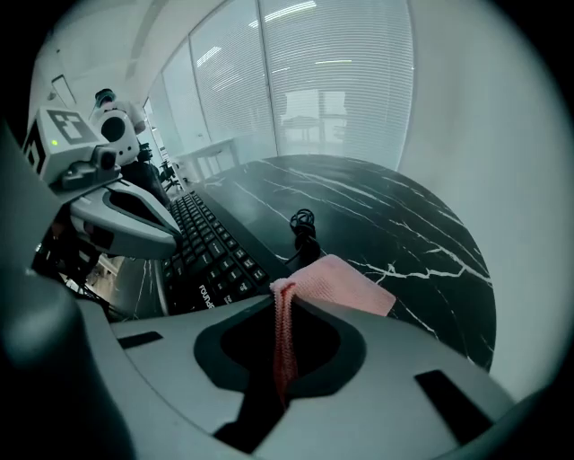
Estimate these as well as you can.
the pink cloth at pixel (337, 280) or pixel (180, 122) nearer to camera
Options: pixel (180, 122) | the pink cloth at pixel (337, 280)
the pink cloth at pixel (337, 280)
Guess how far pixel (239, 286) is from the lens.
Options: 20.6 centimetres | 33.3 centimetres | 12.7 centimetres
12.7 centimetres
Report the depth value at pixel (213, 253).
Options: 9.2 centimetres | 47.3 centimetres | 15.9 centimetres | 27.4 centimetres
15.9 centimetres
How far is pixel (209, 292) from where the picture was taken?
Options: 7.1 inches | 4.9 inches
4.9 inches
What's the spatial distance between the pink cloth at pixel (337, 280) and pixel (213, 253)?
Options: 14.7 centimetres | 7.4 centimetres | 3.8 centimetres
14.7 centimetres
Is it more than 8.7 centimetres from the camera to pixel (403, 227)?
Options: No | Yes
Yes
